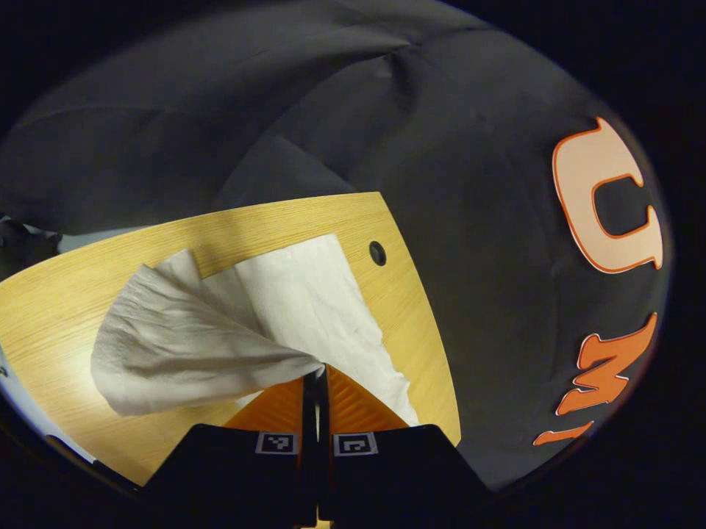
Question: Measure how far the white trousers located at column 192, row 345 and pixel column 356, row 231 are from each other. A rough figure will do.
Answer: 15 inches

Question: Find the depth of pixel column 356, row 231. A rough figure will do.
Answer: 19 inches

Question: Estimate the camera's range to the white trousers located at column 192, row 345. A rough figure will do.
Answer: 6 inches

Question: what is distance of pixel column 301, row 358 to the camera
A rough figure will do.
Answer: 6 inches

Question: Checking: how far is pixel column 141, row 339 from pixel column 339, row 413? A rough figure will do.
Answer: 7 inches

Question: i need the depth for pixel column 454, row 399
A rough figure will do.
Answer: 26 inches

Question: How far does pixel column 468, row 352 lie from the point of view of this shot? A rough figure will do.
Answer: 23 inches

